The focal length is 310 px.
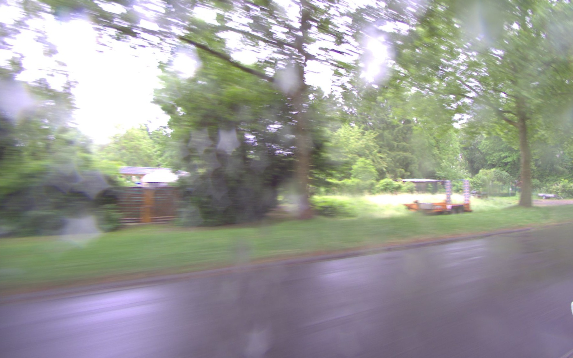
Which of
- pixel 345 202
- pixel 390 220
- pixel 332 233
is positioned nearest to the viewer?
pixel 332 233

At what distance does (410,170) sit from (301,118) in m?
53.0

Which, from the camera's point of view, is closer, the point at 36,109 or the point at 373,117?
the point at 36,109

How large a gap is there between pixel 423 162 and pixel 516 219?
1911 inches

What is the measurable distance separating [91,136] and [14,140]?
1334cm

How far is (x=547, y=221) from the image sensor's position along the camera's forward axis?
11.3m

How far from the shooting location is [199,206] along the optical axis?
17305mm

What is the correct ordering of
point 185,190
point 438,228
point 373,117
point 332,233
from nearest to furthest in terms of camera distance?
point 332,233, point 438,228, point 185,190, point 373,117

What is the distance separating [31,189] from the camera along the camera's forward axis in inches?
543

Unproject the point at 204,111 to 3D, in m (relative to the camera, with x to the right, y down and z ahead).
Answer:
(-4.58, -3.60, 17.05)

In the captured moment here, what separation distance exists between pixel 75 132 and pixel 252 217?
17.3m

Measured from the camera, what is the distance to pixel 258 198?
18975 millimetres

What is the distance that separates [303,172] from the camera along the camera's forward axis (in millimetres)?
10620

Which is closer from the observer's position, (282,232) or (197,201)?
(282,232)

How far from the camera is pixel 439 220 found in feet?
31.2

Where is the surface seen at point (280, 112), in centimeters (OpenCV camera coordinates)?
(-30, -327, 1563)

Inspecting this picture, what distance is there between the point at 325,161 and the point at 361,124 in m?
36.6

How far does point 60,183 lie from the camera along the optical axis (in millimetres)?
14626

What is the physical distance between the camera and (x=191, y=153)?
16.6m

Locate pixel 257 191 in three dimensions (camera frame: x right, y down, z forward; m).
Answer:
(-1.81, 0.72, 18.73)

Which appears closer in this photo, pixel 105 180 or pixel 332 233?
pixel 332 233

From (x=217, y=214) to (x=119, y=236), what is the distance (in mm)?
10268

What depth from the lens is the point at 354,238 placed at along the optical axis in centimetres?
687
